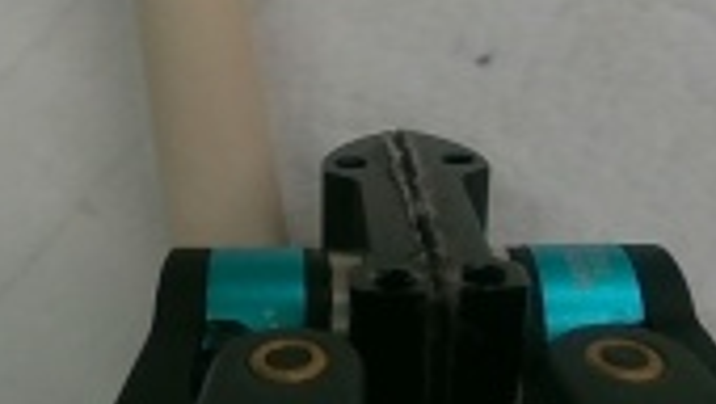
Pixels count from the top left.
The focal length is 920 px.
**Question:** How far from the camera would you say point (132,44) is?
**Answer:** 12 cm

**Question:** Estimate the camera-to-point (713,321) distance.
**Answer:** 11 cm

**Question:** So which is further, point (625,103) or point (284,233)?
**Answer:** Point (625,103)

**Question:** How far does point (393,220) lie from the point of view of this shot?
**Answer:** 8 cm

